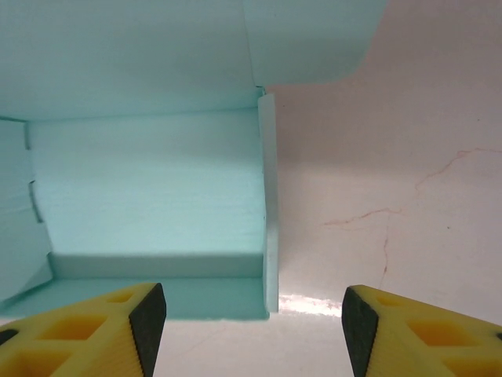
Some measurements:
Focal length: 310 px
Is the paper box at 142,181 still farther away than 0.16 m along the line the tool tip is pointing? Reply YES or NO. NO.
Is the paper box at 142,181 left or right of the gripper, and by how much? 0.066 m to the left or so.
